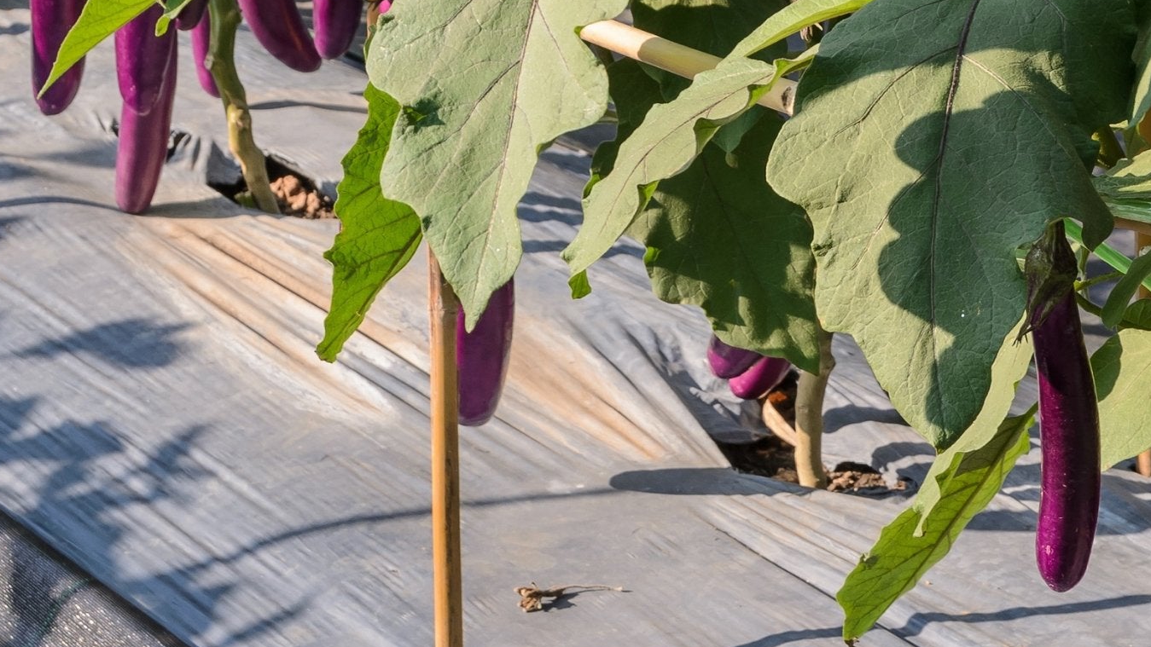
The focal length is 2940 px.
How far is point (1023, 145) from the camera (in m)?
1.162
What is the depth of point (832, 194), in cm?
120.0
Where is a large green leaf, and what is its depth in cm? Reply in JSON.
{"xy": [516, 27], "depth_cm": 119.3}
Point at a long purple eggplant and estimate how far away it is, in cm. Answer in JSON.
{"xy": [1063, 419], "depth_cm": 124.8}
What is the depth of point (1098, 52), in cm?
118.5
